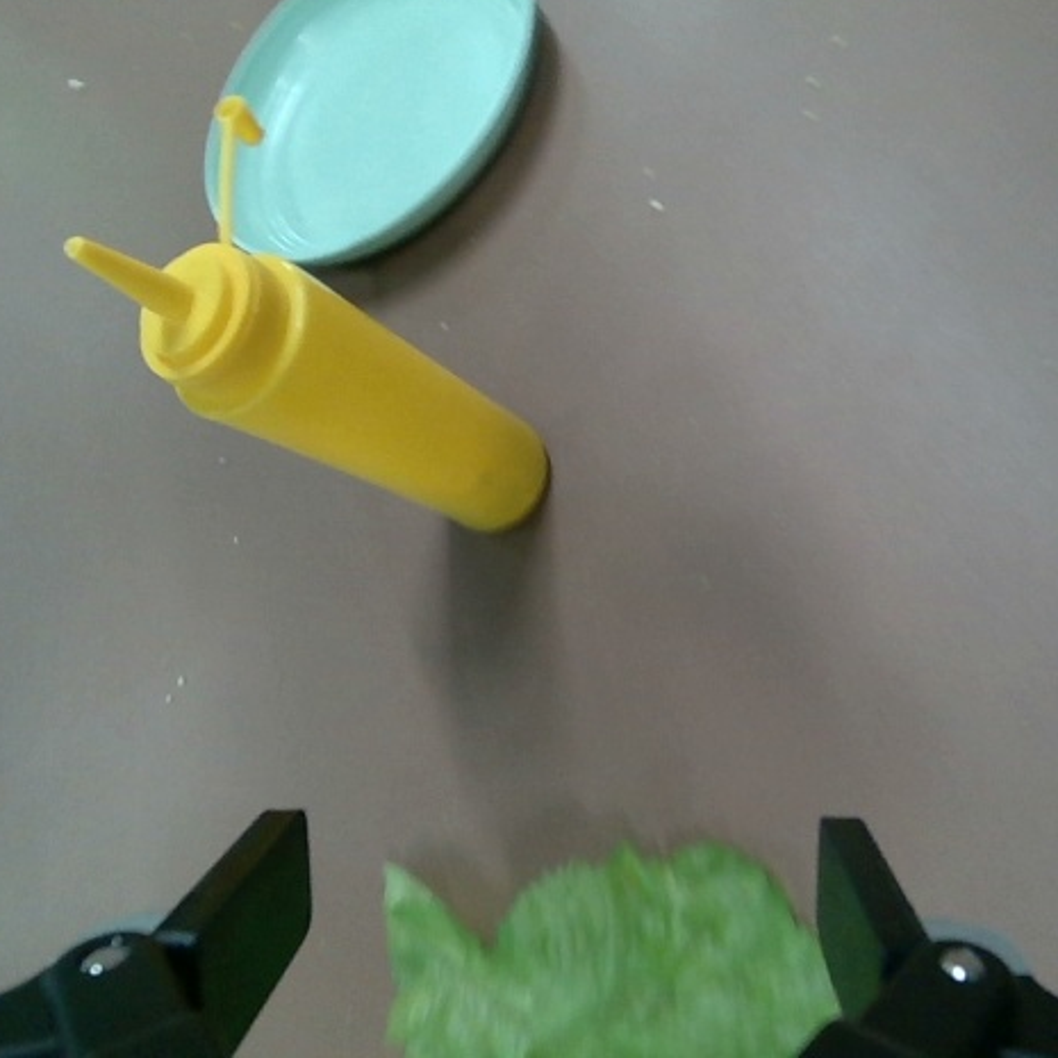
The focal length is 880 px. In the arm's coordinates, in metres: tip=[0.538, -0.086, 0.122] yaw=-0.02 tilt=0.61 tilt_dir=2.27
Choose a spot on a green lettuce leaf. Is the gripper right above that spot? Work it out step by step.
Green lettuce leaf: at (631, 956)
Going straight down, the gripper lands at: (760, 824)
Error right in the picture ≈ -0.040 m
Error up in the picture ≈ -0.038 m
Picture right, in the arm's axes = (cos(yaw), sin(yaw)) = (cos(-0.02), sin(-0.02)) = (1.000, -0.020)
Picture up, in the arm's axes = (-sin(yaw), cos(yaw)) = (0.020, 1.000)
Move = error right · picture right + error up · picture up = -0.040 · (1.000, -0.020) + (-0.038) · (0.020, 1.000) = (-0.041, -0.037) m
New position = tip + move = (0.538, -0.086) + (-0.041, -0.037) = (0.497, -0.123) m
Distance to move = √((-0.041)² + (-0.037)²) = 0.055 m
Lined up (within 0.02 m)? 0.055 ≥ 0.02, so no
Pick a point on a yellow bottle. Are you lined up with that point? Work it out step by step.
Yellow bottle: at (262, 351)
Going straight down, the gripper lands at: (760, 824)
Error right in the picture ≈ -0.082 m
Error up in the picture ≈ 0.116 m
Picture right, in the arm's axes = (cos(yaw), sin(yaw)) = (cos(-0.02), sin(-0.02)) = (1.000, -0.020)
Picture up, in the arm's axes = (-sin(yaw), cos(yaw)) = (0.020, 1.000)
Move = error right · picture right + error up · picture up = -0.082 · (1.000, -0.020) + 0.116 · (0.020, 1.000) = (-0.080, 0.118) m
New position = tip + move = (0.538, -0.086) + (-0.080, 0.118) = (0.458, 0.032) m
Distance to move = √((-0.080)² + 0.118²) = 0.143 m
Lined up (within 0.02 m)? 0.143 ≥ 0.02, so no
